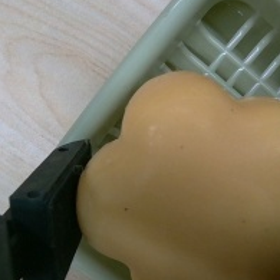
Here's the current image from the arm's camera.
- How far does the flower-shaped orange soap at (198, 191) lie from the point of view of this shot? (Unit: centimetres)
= 6.3
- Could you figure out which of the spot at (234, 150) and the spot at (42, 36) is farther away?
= spot at (42, 36)
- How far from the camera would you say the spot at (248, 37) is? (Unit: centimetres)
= 11.7
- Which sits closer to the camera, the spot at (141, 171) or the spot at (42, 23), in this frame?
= spot at (141, 171)
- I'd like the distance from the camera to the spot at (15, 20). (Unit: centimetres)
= 13.0
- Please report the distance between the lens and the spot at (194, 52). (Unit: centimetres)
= 12.3
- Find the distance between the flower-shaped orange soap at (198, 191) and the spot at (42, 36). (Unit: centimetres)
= 10.0
